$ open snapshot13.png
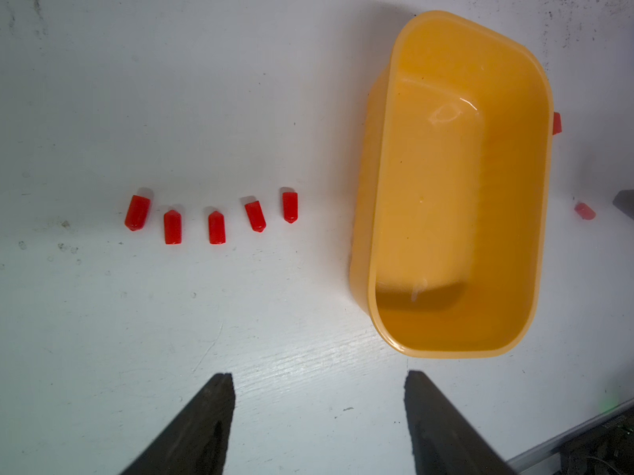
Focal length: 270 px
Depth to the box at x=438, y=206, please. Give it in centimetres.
27.1
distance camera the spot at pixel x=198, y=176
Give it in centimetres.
21.2
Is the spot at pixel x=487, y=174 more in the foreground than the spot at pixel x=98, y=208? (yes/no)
no
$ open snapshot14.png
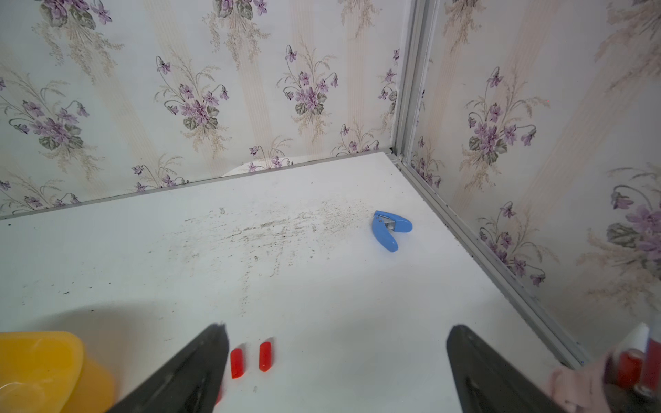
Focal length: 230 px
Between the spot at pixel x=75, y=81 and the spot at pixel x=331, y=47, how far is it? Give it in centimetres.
44.5
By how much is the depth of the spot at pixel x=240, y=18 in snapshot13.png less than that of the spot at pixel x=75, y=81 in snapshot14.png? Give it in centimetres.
17.1
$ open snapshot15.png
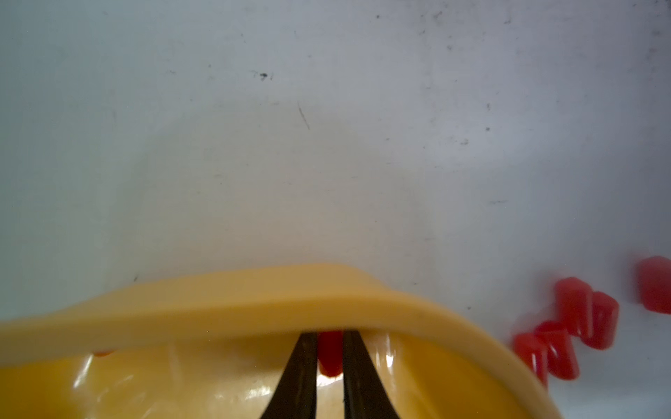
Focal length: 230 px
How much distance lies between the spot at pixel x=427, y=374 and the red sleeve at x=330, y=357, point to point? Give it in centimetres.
4.7
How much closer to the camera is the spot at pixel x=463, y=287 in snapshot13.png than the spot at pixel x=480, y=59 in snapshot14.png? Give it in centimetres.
8.1
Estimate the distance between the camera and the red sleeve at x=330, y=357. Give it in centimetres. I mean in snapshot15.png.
9.2
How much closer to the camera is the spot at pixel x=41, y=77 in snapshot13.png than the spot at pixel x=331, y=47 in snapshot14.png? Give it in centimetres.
26.5
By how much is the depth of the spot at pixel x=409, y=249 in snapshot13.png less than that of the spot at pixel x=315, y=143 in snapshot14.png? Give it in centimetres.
29.2
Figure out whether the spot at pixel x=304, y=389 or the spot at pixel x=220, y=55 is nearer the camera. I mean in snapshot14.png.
spot at pixel x=304, y=389
